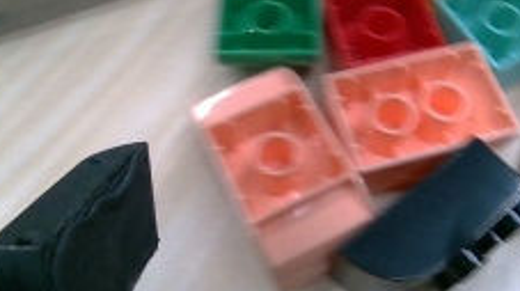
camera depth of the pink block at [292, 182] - 14 cm.
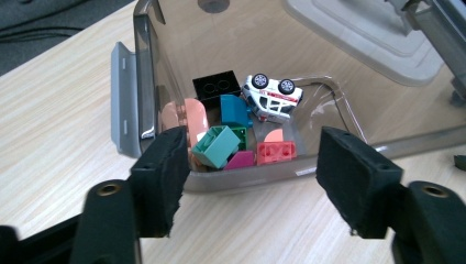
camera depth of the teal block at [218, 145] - 20 cm.
